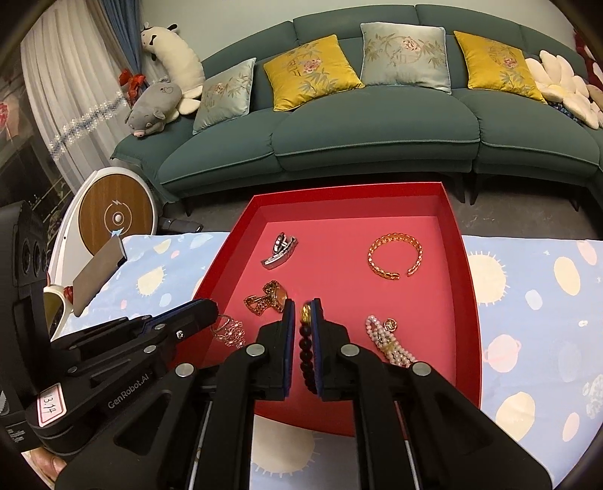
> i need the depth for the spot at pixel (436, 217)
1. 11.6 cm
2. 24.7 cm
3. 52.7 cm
2
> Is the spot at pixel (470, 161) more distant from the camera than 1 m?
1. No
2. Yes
1
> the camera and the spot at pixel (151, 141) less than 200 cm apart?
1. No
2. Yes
2
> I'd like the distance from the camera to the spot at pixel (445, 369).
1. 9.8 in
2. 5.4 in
2
